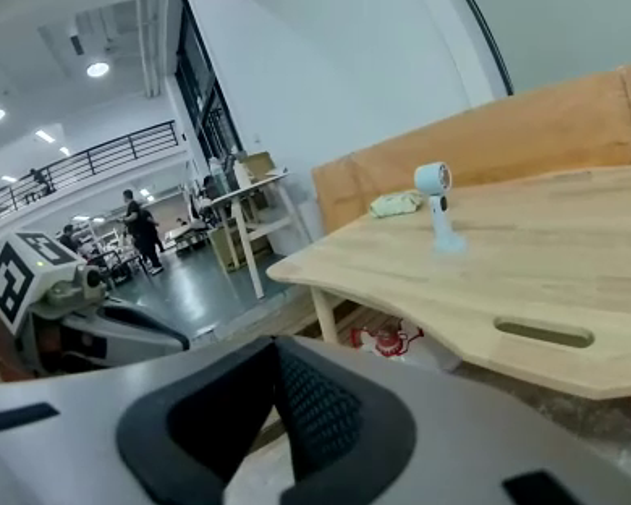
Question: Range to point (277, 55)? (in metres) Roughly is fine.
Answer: 1.44 metres.

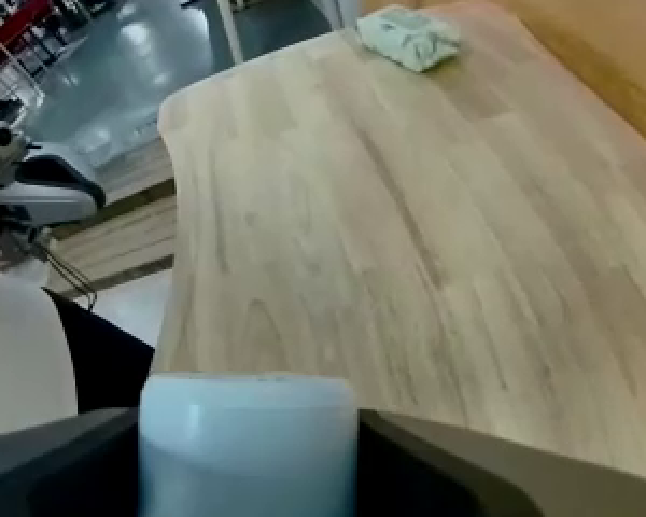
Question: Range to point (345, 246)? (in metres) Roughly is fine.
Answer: 0.38 metres.

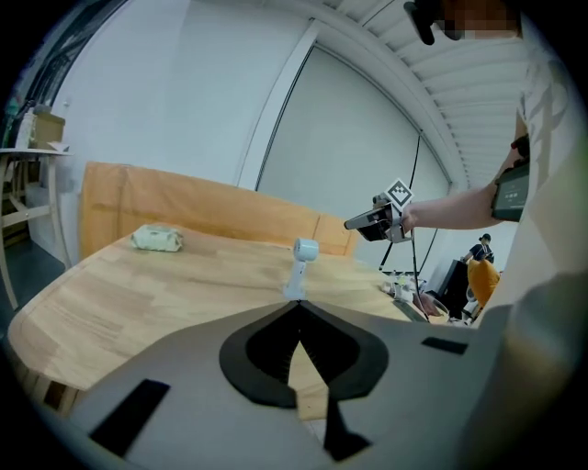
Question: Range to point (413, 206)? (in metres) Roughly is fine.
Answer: 0.29 metres.

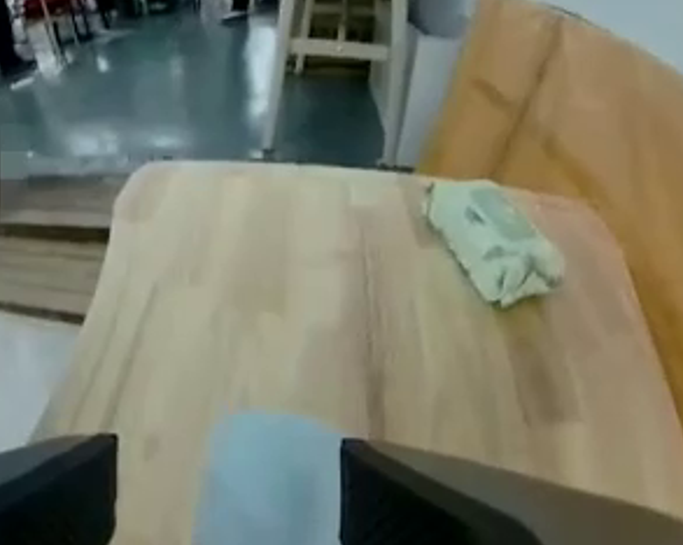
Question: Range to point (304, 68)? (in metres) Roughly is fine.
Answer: 2.15 metres.

